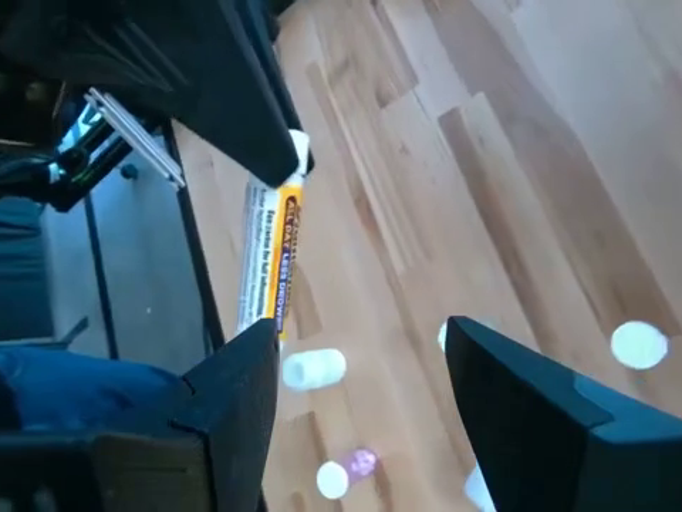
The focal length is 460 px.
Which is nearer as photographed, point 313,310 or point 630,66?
point 630,66

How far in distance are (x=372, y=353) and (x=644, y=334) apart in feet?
0.712

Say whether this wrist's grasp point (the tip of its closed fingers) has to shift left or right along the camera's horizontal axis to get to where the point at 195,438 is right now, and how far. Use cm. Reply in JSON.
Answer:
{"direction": "left", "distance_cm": 2.5}

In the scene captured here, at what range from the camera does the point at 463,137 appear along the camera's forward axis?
394 mm

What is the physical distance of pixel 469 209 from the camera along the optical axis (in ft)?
1.269

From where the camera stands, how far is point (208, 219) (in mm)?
554

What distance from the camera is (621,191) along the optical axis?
1.085ft

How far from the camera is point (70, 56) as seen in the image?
0.111 metres

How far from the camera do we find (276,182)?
12.3 centimetres

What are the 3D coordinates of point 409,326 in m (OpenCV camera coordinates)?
(0.060, 0.062, 0.406)

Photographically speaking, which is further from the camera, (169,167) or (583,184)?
(169,167)

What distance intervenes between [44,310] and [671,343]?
2522 mm

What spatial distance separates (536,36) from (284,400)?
39.9cm

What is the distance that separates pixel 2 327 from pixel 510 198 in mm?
2370

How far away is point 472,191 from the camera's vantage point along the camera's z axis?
1.270 feet

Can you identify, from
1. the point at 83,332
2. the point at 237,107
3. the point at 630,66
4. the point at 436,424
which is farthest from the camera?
the point at 83,332

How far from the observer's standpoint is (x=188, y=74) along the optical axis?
0.110m

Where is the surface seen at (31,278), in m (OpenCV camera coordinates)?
(-1.504, 0.107, 2.177)

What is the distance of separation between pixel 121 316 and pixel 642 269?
2.005 metres

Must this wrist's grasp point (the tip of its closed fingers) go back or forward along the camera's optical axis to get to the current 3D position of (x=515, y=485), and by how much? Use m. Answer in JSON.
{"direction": "back", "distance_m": 0.032}

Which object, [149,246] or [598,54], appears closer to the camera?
[598,54]

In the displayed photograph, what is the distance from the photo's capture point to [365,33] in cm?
45.5

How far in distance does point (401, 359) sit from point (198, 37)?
0.344 m

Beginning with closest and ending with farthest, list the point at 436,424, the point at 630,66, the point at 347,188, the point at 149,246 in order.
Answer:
the point at 630,66
the point at 436,424
the point at 347,188
the point at 149,246

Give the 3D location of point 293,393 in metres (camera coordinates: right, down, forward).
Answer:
(-0.049, 0.139, 0.466)

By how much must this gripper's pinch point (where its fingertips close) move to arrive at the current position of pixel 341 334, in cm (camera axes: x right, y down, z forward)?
(-0.7, 5.6, 33.2)

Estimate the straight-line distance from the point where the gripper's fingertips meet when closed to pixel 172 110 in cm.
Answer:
7.4
